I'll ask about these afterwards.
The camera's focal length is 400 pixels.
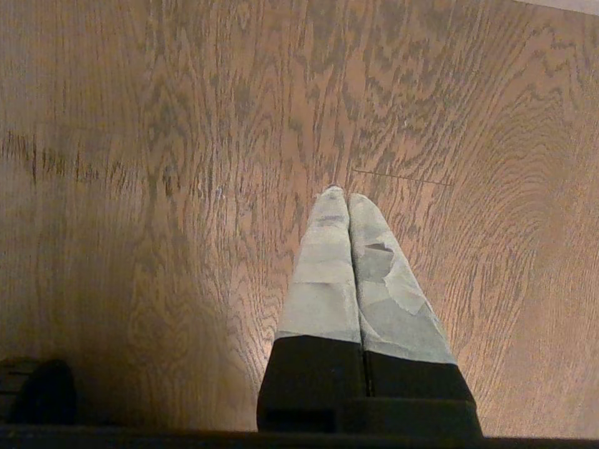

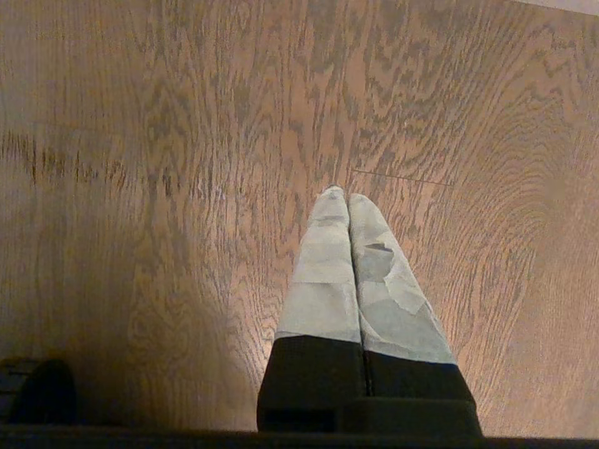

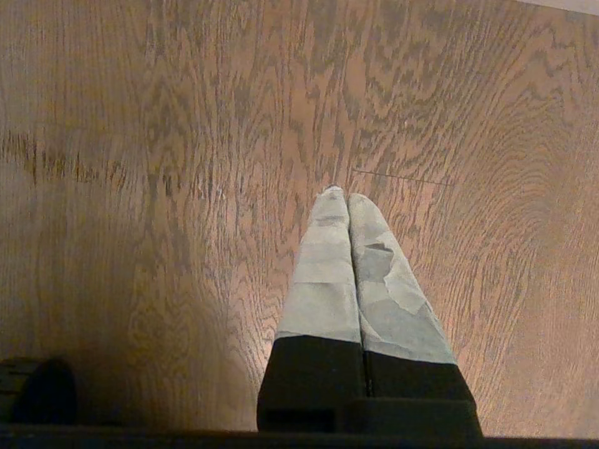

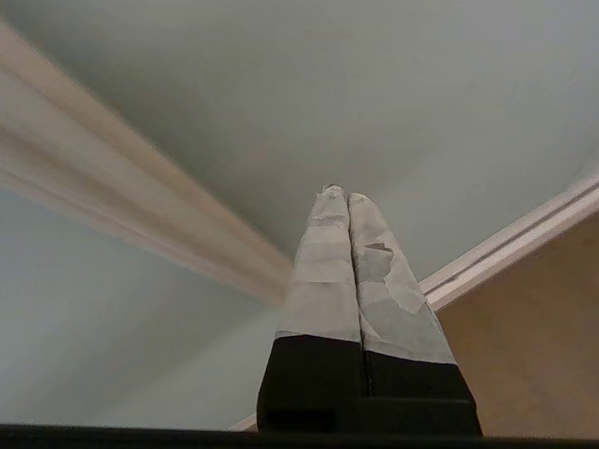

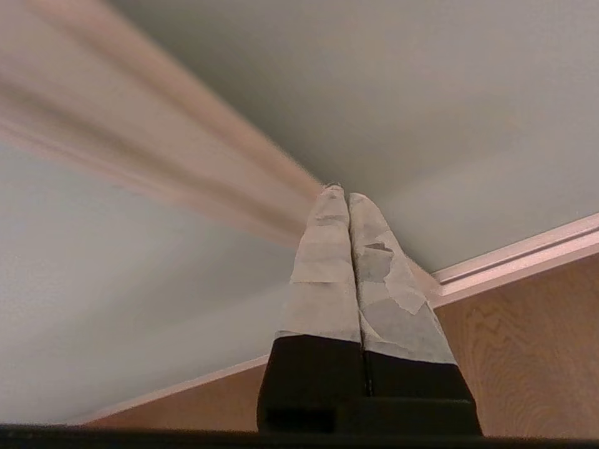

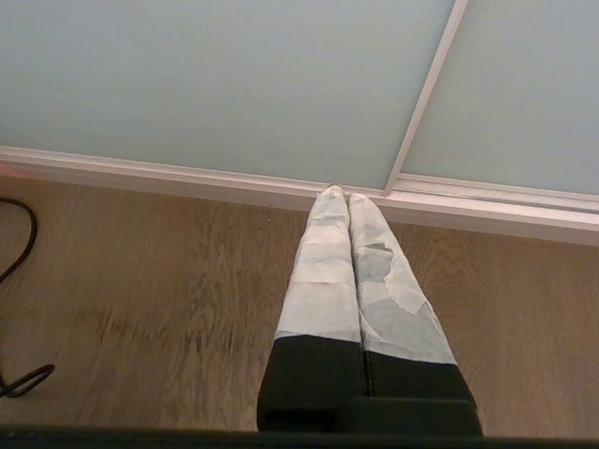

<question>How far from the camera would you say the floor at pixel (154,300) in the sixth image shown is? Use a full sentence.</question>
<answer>The floor at pixel (154,300) in the sixth image shown sits 0.733 metres from the camera.</answer>
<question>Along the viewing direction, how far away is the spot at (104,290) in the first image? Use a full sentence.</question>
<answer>The camera is separated from the spot at (104,290) in the first image by 0.545 metres.</answer>
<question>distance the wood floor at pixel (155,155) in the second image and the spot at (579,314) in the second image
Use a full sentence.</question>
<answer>The segment joining the wood floor at pixel (155,155) in the second image and the spot at (579,314) in the second image has a length of 0.623 metres.</answer>
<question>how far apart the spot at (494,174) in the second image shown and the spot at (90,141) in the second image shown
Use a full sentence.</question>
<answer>The distance from the spot at (494,174) in the second image shown to the spot at (90,141) in the second image shown is 0.516 metres.</answer>
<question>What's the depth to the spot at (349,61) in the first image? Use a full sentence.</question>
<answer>The picture puts the spot at (349,61) in the first image at a depth of 0.482 metres.</answer>
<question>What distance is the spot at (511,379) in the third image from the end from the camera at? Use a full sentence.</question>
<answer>The depth of the spot at (511,379) in the third image from the end is 0.760 metres.</answer>
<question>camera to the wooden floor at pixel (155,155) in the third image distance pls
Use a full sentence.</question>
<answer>The distance between the lens and the wooden floor at pixel (155,155) in the third image is 0.506 metres.</answer>
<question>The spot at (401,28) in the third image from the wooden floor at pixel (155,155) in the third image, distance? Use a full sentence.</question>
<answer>The spot at (401,28) in the third image and the wooden floor at pixel (155,155) in the third image are 0.338 metres apart.</answer>
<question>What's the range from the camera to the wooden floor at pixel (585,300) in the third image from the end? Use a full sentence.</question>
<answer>Measured from the camera, the wooden floor at pixel (585,300) in the third image from the end is 0.781 metres away.</answer>
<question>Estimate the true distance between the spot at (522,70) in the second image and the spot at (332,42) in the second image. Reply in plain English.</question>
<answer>Straight-line distance, the spot at (522,70) in the second image to the spot at (332,42) in the second image: 0.238 metres.</answer>
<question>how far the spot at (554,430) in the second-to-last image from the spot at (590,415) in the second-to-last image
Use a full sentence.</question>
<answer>The 3D distance between the spot at (554,430) in the second-to-last image and the spot at (590,415) in the second-to-last image comes to 0.070 metres.</answer>
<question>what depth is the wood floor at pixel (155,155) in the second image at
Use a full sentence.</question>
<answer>The z-distance from the camera to the wood floor at pixel (155,155) in the second image is 0.506 metres.</answer>
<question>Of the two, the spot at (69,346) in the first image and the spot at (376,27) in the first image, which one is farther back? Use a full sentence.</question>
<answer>Of the two, the spot at (69,346) in the first image and the spot at (376,27) in the first image, the farther is the spot at (69,346) in the first image.</answer>
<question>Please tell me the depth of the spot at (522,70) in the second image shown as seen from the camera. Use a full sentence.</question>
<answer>The z-distance from the camera to the spot at (522,70) in the second image shown is 0.487 metres.</answer>
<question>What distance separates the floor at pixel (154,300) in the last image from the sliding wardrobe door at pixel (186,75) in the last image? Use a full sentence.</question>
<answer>The floor at pixel (154,300) in the last image and the sliding wardrobe door at pixel (186,75) in the last image are 0.403 metres apart.</answer>
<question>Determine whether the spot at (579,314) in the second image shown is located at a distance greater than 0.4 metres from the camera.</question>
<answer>yes</answer>
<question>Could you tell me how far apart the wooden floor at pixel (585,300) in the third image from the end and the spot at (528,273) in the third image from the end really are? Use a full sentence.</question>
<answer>A straight line from the wooden floor at pixel (585,300) in the third image from the end to the spot at (528,273) in the third image from the end would be 0.112 metres long.</answer>
